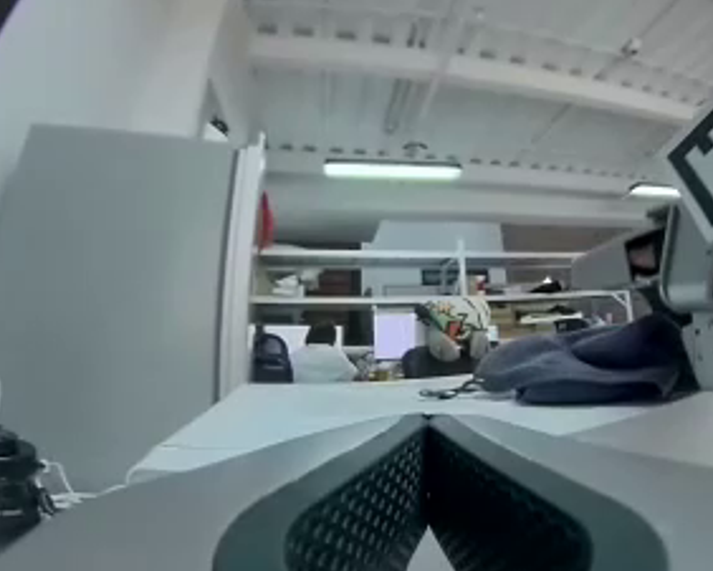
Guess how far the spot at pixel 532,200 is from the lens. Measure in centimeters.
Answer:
roughly 403.0 centimeters
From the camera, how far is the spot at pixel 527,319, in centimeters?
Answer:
roughly 357.2 centimeters
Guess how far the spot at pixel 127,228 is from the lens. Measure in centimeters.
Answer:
roughly 74.0 centimeters
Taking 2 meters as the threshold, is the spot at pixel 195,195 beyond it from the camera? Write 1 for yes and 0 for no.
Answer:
0
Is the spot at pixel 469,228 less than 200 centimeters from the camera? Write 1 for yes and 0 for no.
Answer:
0
